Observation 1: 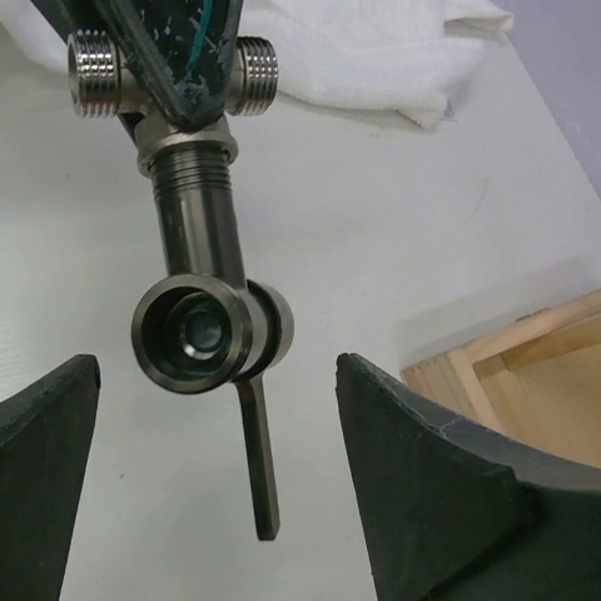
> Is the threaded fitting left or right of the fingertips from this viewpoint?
left
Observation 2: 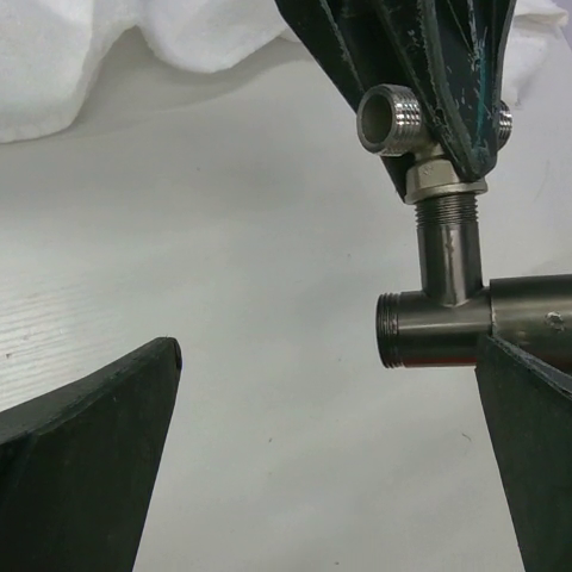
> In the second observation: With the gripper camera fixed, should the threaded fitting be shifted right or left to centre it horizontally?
left
